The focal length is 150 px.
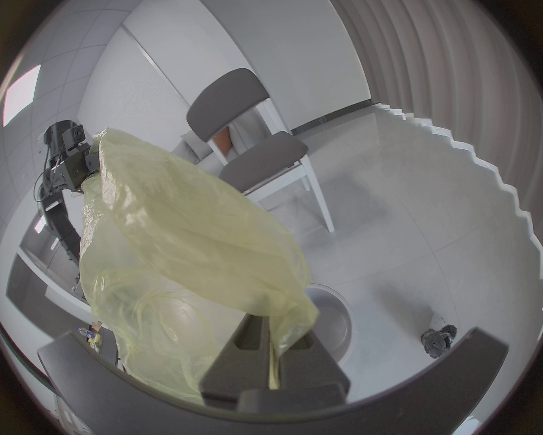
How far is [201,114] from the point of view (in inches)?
22.64

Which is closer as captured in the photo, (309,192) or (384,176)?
(384,176)

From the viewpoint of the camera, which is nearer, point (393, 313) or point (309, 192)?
point (393, 313)

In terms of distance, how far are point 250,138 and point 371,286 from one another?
120.0cm

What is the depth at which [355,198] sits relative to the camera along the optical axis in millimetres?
725

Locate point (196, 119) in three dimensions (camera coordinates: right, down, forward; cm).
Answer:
(-36.6, -47.9, 58.5)

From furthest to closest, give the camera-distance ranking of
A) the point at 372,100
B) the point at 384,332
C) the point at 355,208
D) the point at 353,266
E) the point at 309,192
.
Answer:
the point at 372,100 → the point at 309,192 → the point at 355,208 → the point at 353,266 → the point at 384,332

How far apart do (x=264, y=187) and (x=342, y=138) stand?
1.15m

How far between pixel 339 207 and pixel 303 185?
0.35 m

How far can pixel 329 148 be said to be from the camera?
116.6 cm

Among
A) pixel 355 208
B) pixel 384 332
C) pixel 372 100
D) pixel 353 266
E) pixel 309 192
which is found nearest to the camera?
pixel 384 332

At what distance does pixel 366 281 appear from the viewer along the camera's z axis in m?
0.47

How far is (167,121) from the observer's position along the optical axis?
152.6 centimetres

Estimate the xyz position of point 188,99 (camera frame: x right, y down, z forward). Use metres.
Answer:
(-1.060, -1.490, 1.391)

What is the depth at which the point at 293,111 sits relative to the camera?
1.50 meters

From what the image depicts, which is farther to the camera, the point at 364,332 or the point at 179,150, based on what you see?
the point at 179,150

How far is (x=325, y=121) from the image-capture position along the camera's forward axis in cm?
156.5

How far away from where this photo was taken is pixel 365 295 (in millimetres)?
445

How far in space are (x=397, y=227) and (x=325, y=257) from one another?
34.7 centimetres

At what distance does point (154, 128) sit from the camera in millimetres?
1552

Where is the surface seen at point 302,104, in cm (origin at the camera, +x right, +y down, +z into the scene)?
(35.7, -132.0, 143.8)

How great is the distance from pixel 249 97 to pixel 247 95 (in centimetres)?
1.4

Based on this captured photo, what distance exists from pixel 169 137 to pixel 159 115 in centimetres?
35.7
